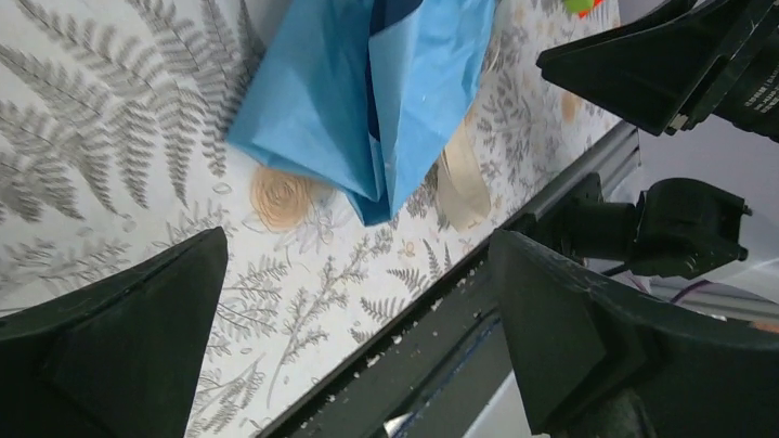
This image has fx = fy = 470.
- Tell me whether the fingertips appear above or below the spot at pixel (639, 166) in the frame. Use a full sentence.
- The fingertips appear below the spot at pixel (639, 166) in the frame.
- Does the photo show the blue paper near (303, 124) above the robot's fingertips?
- Yes.
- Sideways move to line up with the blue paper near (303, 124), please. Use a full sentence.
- In the left-right direction, the blue paper near (303, 124) is displaced from the claw by 2.6 centimeters left.
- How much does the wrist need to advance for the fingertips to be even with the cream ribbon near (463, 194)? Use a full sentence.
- Along where the gripper points, the separation between its tips and the cream ribbon near (463, 194) is 14.7 centimeters.
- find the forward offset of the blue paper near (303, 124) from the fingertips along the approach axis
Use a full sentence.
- In the pointing direction, the distance still to close between the jaws and the blue paper near (303, 124) is 7.7 centimeters.
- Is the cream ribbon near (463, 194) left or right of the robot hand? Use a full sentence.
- In the photo, the cream ribbon near (463, 194) is found to the right of the gripper.
